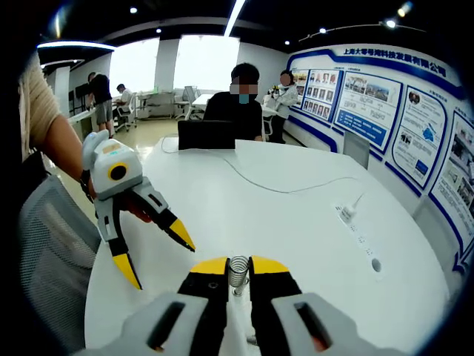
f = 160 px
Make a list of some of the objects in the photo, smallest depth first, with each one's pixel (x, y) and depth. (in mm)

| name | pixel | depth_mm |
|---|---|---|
| black laptop | [212, 134] | 557 |
| gray mesh chair | [355, 147] | 1163 |
| gray mesh chair | [194, 113] | 2083 |
| white information board | [321, 94] | 2505 |
| gray mesh chair | [127, 113] | 2790 |
| white information board | [300, 76] | 3104 |

